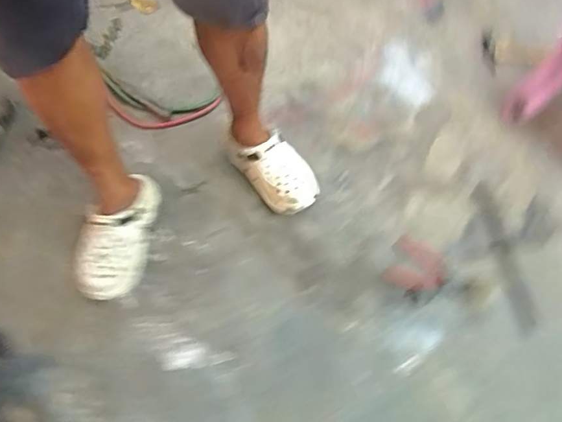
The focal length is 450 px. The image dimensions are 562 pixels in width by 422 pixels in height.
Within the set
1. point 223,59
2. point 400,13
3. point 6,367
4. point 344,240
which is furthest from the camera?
point 400,13

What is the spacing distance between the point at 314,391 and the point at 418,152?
2.076 ft

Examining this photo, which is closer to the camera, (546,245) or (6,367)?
(6,367)

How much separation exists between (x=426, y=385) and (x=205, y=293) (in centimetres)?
49.7

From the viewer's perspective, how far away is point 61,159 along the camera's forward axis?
3.549 feet

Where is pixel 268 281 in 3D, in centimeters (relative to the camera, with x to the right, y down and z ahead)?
(-2.8, 15.6, 99.5)

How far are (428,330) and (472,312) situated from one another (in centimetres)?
11.6

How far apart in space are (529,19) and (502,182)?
0.534m

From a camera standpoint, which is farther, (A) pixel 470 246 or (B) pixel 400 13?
(B) pixel 400 13

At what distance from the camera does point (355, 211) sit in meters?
1.085

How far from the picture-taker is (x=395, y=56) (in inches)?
49.88

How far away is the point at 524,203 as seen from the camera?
41.79 inches

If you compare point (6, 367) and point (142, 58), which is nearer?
point (6, 367)

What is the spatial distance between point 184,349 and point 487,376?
2.114ft

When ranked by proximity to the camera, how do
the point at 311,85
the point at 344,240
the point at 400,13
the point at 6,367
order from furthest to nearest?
1. the point at 400,13
2. the point at 311,85
3. the point at 344,240
4. the point at 6,367

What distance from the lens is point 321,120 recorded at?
3.886ft

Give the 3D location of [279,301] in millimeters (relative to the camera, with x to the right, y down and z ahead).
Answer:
(-4, 197, 979)

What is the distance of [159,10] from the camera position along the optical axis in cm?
128.1

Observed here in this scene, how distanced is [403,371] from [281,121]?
2.170 feet

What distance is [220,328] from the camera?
0.941 m

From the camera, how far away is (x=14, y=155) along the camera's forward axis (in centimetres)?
108.5

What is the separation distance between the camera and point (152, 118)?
1.144 m

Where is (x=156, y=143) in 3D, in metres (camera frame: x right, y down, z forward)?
(-0.309, -0.167, 1.134)
